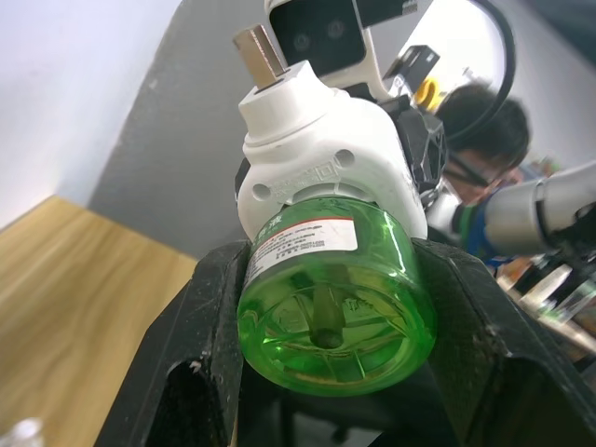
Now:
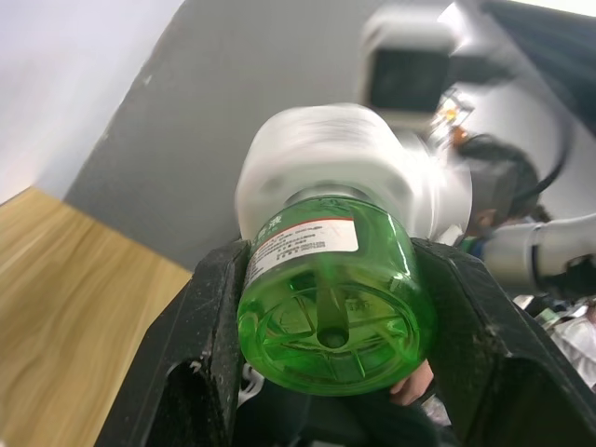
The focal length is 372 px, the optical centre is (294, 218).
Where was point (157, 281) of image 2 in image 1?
[177, 276]
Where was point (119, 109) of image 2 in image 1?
[129, 116]
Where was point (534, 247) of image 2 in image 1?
[538, 203]
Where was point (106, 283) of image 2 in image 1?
[128, 280]
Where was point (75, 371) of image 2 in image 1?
[103, 361]
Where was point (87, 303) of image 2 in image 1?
[110, 299]
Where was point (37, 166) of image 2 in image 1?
[56, 174]
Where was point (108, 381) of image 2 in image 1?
hidden
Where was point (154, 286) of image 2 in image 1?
[174, 281]
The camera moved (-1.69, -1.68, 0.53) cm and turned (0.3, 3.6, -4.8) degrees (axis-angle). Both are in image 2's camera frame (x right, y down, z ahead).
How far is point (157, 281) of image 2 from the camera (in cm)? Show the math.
Match in image 1: (177, 276)
Lens distortion: small
Without the rotation = (177, 276) rotated by (-0.3, -3.6, 4.8) degrees = (146, 268)
Disparity in y = 268 − 281 = -13 px
Pixels from centre = 268 − 218 = 50 px
Depth = (focal length × move down − pixels from centre × move ahead) ÷ disparity = (372 × (-1.68) − 50 × 0.53) ÷ (-13) = (-624.96 − 26.5) ÷ (-13) = -651.46 ÷ (-13) = 50.1 cm
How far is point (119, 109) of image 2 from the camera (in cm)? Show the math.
Match in image 1: (129, 116)
Lens distortion: small
Without the rotation = (129, 116) rotated by (-0.3, -3.6, 4.8) degrees = (110, 100)
Disparity in x = 110 − 119 = -9 px, too small to triangulate
Depth ≈ 64.2 cm
